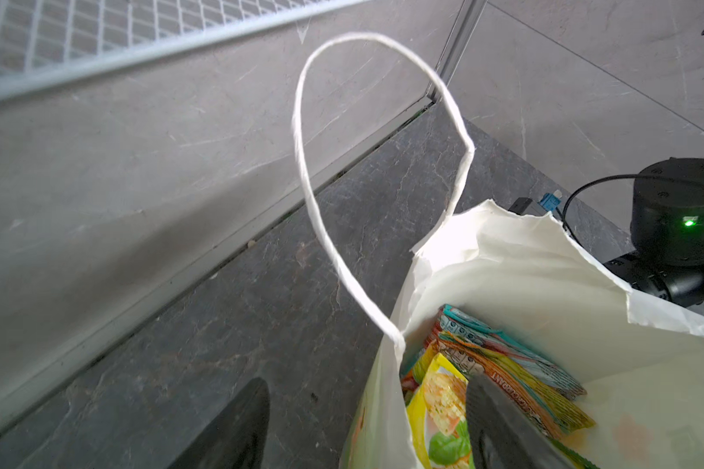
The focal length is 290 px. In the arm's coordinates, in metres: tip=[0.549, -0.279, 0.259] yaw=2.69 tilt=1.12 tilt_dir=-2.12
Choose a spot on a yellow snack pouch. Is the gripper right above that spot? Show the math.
Yellow snack pouch: at (437, 419)
Going straight down, the gripper lands at: (317, 442)
Gap right in the picture ≈ 0.057 m
Gap up in the picture ≈ 0.003 m
Picture right, in the arm's axes = (cos(yaw), sin(yaw)) = (cos(2.69), sin(2.69)) = (-0.900, 0.436)
Picture up, in the arm's axes = (-sin(yaw), cos(yaw)) = (-0.436, -0.900)
Move = gap right × picture right + gap up × picture up = 0.057 × (-0.900, 0.436) + 0.003 × (-0.436, -0.900) = (-0.053, 0.022) m
Goal = tip + move = (0.549, -0.279) + (-0.053, 0.022) = (0.496, -0.257) m
Length of the move = √((-0.053)² + 0.022²) = 0.057 m
Lined up (within 0.02 m)? 0.057 ≥ 0.02, so no
